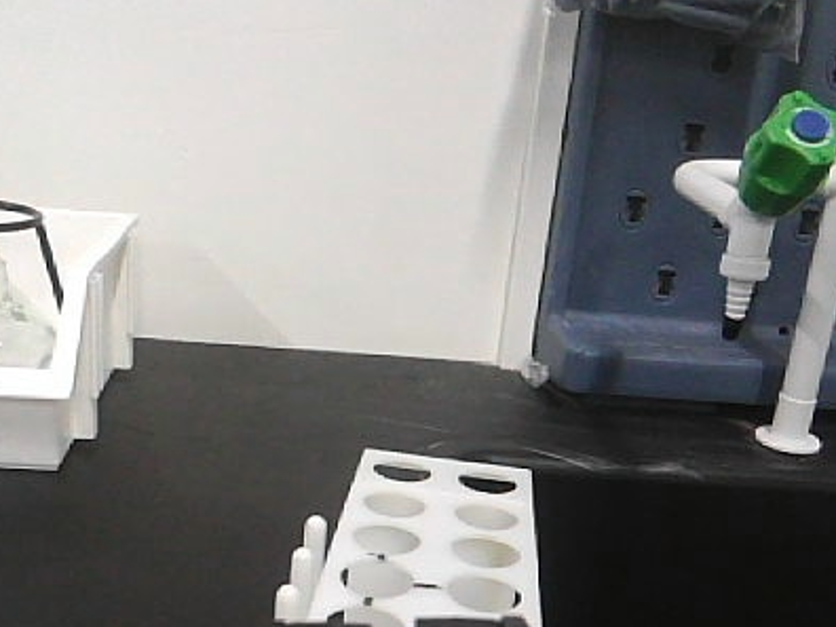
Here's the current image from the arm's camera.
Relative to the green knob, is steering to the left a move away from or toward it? away from
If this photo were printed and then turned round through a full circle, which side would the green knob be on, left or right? right
